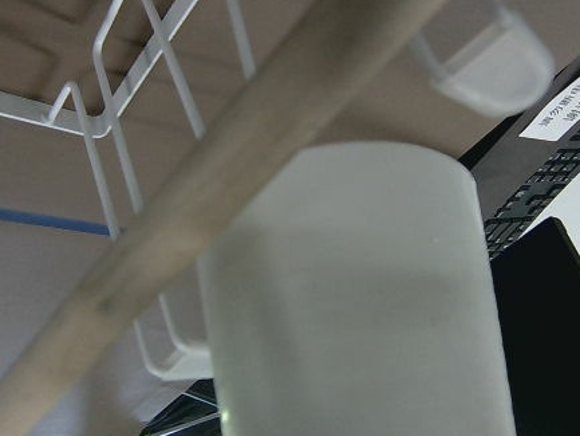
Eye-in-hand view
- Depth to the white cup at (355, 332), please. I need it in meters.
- Approx. 0.113 m.
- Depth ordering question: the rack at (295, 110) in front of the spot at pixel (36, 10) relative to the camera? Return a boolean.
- True
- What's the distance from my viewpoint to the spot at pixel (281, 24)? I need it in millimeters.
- Approx. 299 mm.
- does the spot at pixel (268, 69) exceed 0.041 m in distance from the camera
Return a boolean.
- True
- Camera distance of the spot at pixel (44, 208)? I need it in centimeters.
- Approx. 36.2 cm.
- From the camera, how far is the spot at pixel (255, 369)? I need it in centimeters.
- Approx. 12.0 cm.
